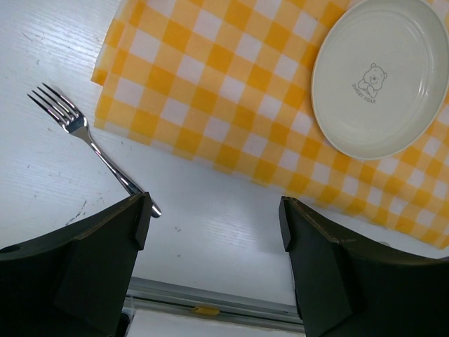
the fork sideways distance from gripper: 17.4cm to the left
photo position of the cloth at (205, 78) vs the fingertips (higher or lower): higher
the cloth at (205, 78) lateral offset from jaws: 1.7cm to the left
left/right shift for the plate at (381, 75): 20.9cm to the right
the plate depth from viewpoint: 35.7cm
